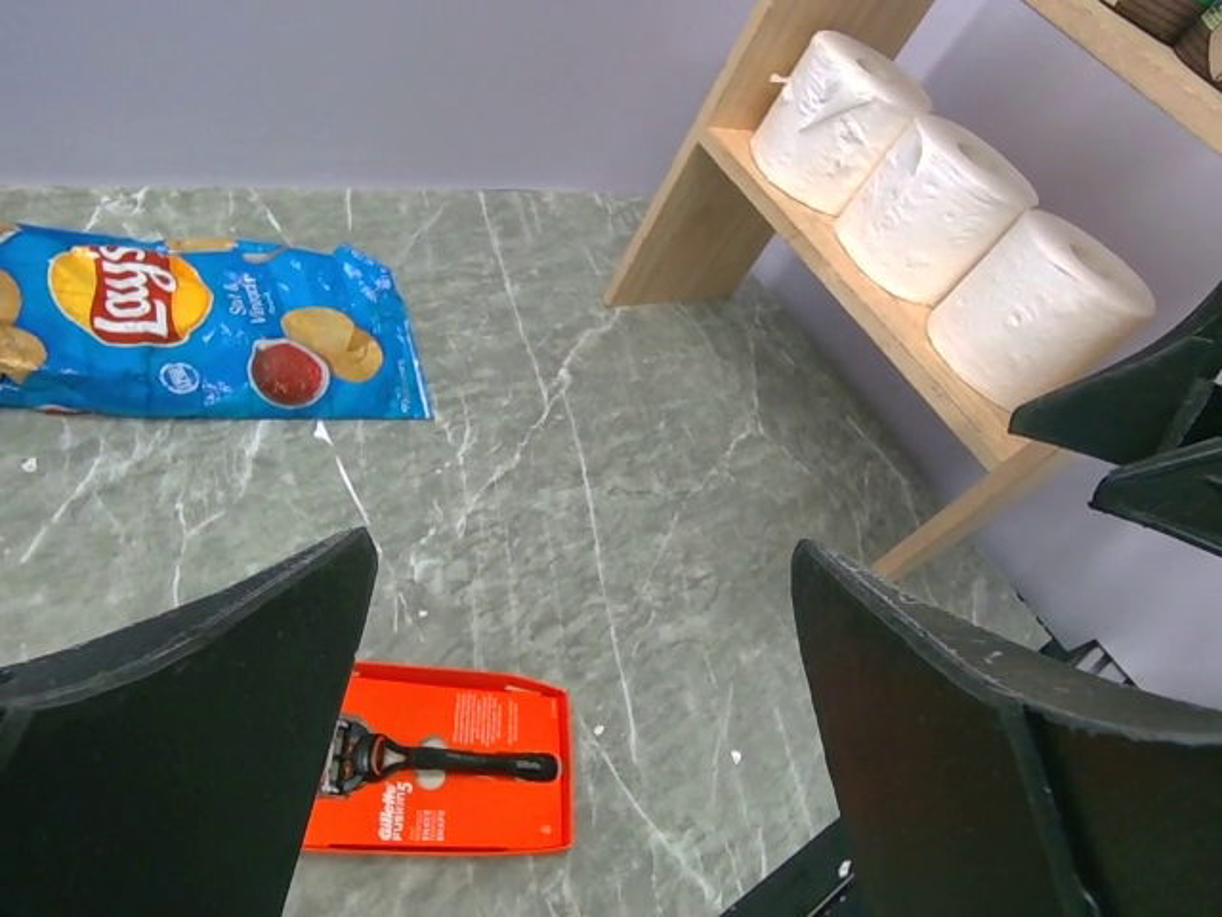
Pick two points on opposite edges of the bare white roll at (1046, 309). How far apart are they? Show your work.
Physical span ≈ 13.5 cm
Endpoints: (974, 387), (1104, 247)
Apparent span = sqrt((1104 - 974)^2 + (387 - 247)^2) = 191 px
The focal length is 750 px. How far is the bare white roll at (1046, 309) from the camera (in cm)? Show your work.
Depth = focal length * physical span / apparent span = 750 * 13.5 / 191 = 53.0 cm
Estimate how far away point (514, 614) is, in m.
0.531
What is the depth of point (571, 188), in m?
0.909
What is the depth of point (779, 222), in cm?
60.4
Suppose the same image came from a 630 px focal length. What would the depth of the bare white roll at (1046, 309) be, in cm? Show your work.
Depth = focal length * physical span / apparent span = 630 * 13.5 / 191 = 44.5 cm
